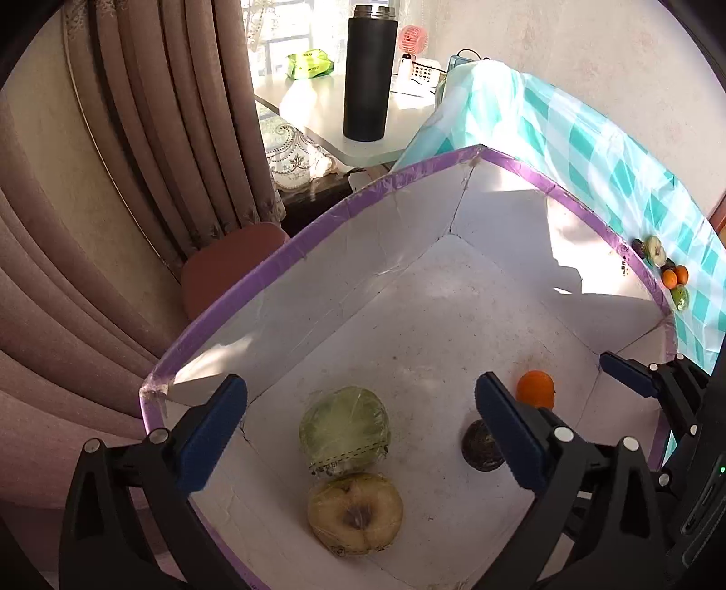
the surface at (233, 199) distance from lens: 0.64 m.
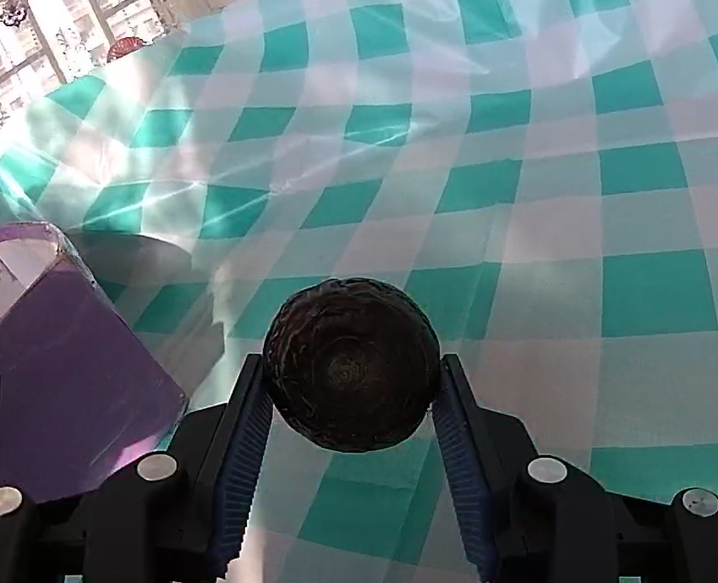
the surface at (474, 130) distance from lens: 0.42 m.
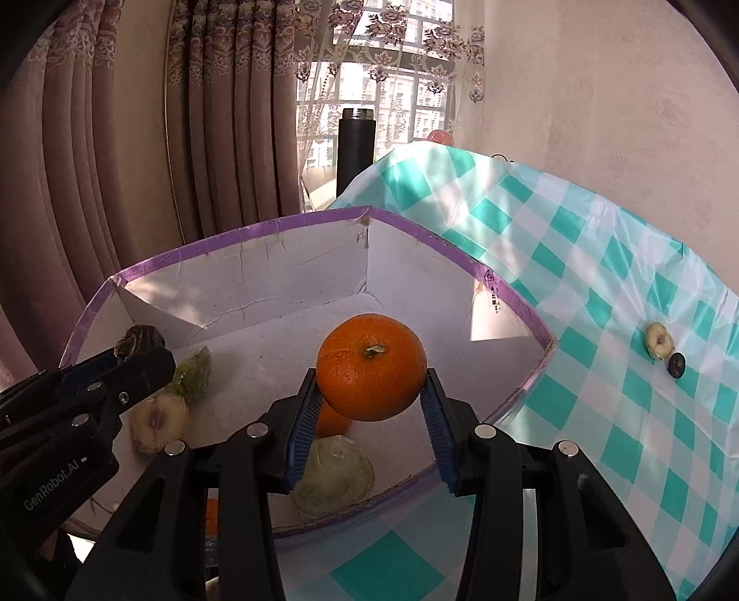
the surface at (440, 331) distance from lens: 0.27 m.
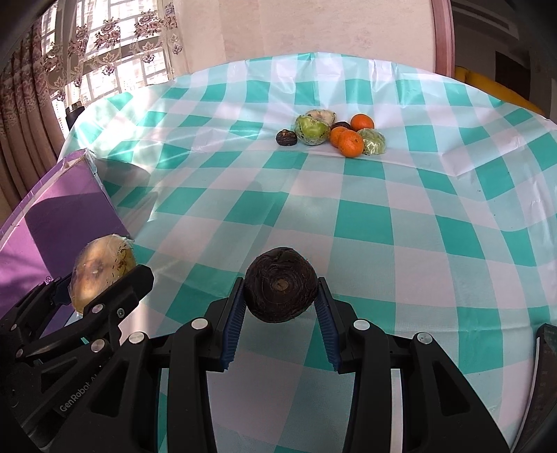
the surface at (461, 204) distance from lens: 0.21 m.
